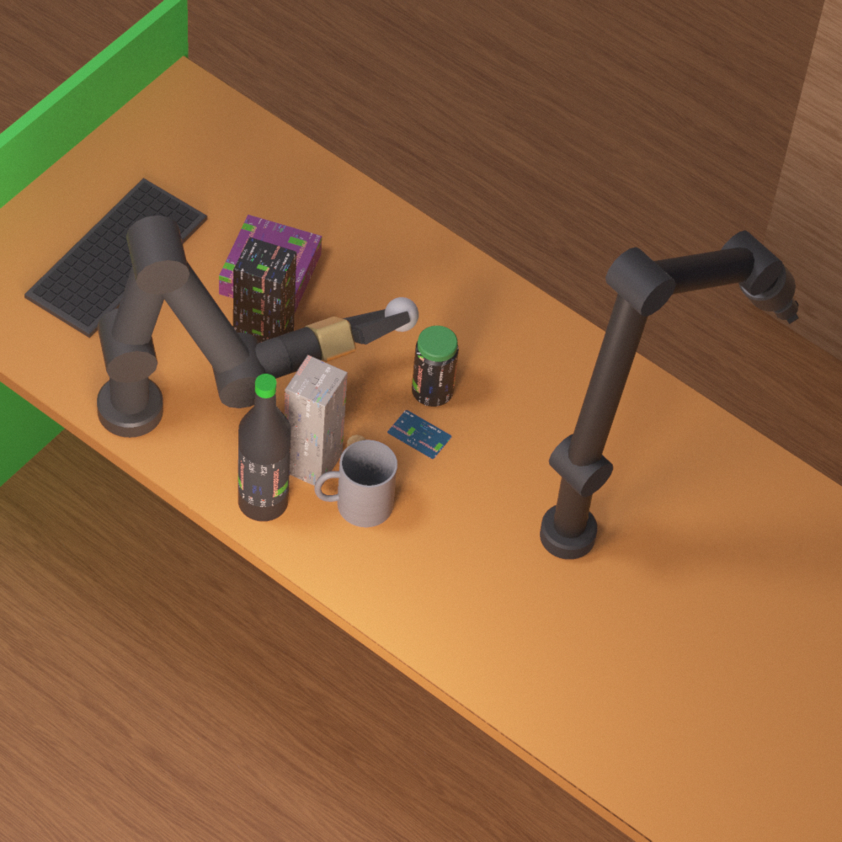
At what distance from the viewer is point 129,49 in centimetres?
452.6

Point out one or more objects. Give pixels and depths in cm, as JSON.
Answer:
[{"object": "card", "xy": [419, 434], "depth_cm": 426.7}, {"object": "bottle", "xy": [263, 455], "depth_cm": 401.7}]

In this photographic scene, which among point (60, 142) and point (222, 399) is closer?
point (222, 399)

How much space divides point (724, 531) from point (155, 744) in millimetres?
1132

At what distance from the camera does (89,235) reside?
443.6cm

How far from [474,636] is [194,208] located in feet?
2.933

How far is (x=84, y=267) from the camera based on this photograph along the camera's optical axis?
4.394m

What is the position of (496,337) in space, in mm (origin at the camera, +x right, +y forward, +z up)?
(119, 4384, 132)

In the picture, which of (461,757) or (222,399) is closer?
(222,399)

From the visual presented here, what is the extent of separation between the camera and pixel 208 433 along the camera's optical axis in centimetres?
424.5

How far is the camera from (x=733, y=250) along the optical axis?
153.08 inches

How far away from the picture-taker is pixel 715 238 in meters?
5.469

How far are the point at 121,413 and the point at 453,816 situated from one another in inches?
38.56

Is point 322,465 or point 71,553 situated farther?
point 71,553

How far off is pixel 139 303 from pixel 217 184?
574mm

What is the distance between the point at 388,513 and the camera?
416.4 centimetres

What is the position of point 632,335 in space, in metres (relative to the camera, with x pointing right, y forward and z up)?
(0.287, 3.771, 0.116)

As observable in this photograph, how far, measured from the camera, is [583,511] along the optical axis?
13.378 feet
